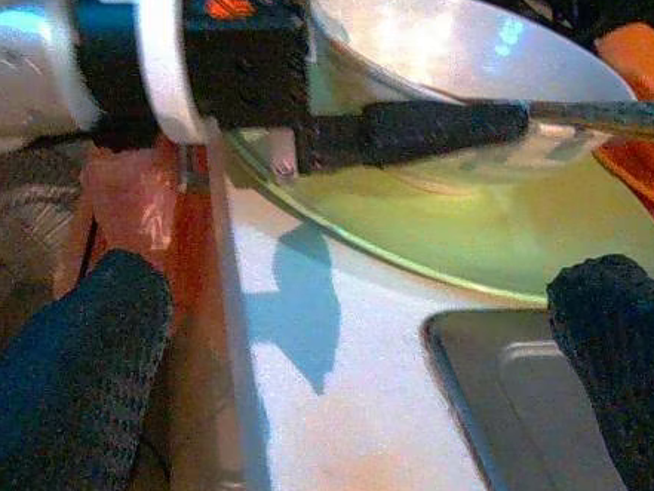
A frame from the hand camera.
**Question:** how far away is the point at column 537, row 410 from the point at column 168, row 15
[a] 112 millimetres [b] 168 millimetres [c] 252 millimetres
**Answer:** b

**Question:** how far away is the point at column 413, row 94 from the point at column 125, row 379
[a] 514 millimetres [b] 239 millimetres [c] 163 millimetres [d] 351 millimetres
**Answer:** c

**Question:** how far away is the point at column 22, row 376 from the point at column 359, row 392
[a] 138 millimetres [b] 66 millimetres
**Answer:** a

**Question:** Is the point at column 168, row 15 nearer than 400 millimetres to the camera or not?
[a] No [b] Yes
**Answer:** b

